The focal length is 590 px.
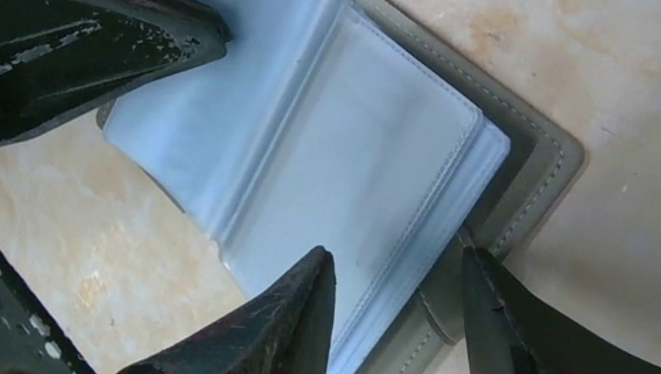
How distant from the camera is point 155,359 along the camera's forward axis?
3.36 inches

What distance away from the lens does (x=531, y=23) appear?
0.465 feet

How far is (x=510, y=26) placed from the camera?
0.145 metres

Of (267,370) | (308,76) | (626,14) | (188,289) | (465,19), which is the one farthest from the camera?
(188,289)

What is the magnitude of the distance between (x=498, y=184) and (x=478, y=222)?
0.012 meters

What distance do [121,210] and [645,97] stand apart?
207 mm

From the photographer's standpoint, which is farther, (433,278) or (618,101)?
(433,278)

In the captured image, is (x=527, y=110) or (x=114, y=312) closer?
(x=527, y=110)

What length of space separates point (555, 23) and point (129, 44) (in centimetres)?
12.7

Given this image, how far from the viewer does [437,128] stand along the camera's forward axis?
0.151 metres

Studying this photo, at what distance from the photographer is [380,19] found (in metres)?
0.170

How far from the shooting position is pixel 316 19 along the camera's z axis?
0.582 feet

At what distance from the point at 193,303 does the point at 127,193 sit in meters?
0.056

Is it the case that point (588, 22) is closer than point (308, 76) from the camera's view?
Yes

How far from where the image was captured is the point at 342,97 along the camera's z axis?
0.172m

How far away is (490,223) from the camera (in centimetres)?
15.2

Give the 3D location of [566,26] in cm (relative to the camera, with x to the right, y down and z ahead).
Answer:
(5.7, -3.9, 13.6)

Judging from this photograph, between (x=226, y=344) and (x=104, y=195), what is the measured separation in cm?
19.3

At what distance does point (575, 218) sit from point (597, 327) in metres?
0.027

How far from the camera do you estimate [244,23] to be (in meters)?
0.197

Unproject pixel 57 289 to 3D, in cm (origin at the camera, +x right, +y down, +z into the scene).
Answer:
(-12.4, 4.7, 29.2)

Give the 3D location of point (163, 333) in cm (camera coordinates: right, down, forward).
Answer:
(-6.4, 5.8, 24.4)

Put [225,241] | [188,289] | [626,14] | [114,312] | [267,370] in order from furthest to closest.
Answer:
1. [114,312]
2. [188,289]
3. [225,241]
4. [626,14]
5. [267,370]
